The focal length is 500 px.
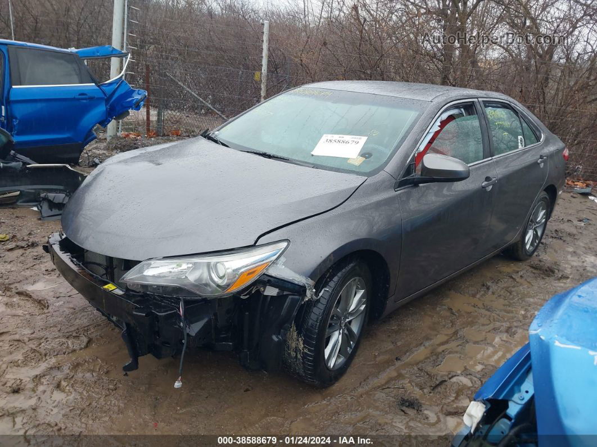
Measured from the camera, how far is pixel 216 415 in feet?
8.44

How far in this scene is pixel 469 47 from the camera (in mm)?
9359

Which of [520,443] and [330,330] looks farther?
[330,330]

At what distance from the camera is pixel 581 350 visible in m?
1.63

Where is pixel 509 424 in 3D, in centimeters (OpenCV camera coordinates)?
(73, 70, 175)

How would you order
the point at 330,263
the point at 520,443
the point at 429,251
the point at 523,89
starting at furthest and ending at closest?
the point at 523,89
the point at 429,251
the point at 330,263
the point at 520,443

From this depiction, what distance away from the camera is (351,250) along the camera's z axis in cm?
266

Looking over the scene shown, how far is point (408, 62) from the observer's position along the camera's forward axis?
29.9 feet

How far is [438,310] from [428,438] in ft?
4.98

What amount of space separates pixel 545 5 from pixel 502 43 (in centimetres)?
110

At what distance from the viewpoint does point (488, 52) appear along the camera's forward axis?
9320mm

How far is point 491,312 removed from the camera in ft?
13.2

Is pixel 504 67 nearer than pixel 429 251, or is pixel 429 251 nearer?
pixel 429 251

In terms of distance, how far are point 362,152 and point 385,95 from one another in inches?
27.9

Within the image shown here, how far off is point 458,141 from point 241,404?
92.1 inches

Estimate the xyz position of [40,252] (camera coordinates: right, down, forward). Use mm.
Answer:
(-2218, 247, 4344)

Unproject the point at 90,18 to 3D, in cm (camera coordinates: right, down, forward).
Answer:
(-545, -537, 1320)

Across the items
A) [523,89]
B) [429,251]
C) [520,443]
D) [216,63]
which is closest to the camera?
[520,443]

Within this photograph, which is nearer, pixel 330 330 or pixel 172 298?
pixel 172 298

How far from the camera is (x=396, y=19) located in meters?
9.31

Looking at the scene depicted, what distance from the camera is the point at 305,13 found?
1105 cm

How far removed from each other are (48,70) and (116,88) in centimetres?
100

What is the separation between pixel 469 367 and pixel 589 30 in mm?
8625
